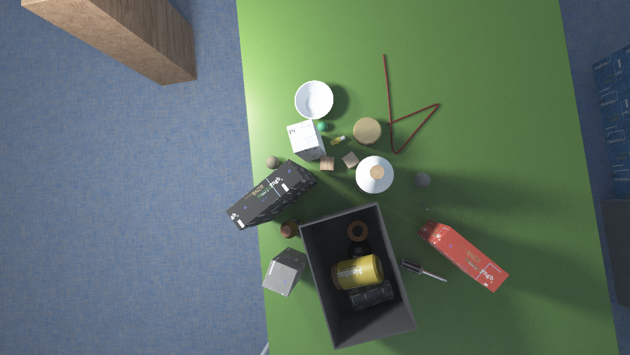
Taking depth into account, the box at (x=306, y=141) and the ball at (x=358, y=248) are 342 millimeters apart.
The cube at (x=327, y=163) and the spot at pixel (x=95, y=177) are 1804 millimeters apart.
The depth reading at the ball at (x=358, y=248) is 887 millimeters.
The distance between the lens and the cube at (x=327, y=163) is 945 millimeters.
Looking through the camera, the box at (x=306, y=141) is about 783 millimeters away.
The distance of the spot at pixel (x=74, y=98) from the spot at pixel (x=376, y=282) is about 2295 millimeters.
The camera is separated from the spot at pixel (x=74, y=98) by 2071 millimeters.
